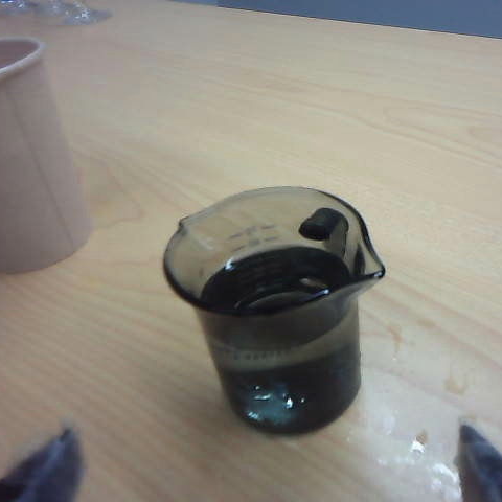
How far forward, along the gripper's axis, is the coconut rum seen at 273,284 from the tips of the jaws?
(1) 3 cm (2) 7 cm (3) 10 cm (4) 5 cm
-> 2
Verify: TCP axis passes within 4 cm of the coconut rum seen at 273,284.
(1) Yes (2) No
-> 1
